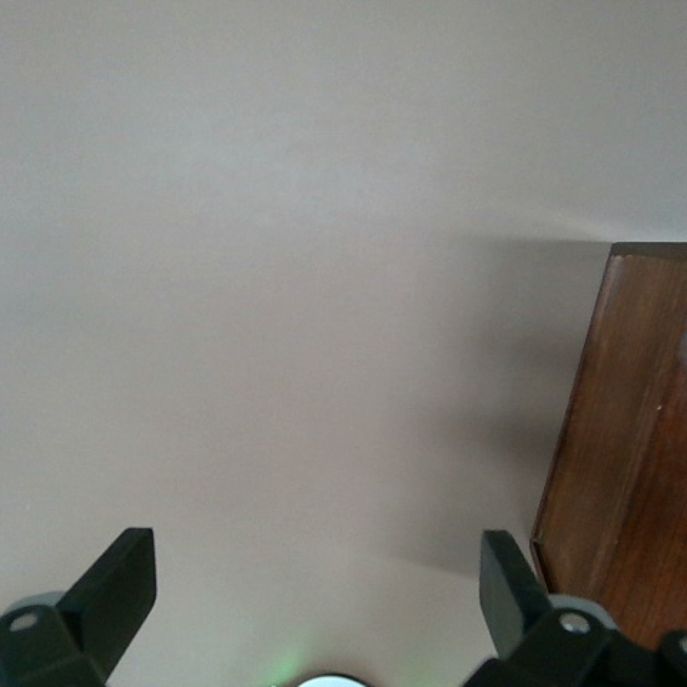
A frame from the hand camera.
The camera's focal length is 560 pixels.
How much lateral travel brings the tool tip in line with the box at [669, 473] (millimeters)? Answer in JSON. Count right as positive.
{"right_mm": 233}

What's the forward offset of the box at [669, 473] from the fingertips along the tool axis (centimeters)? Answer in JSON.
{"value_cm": 22.2}

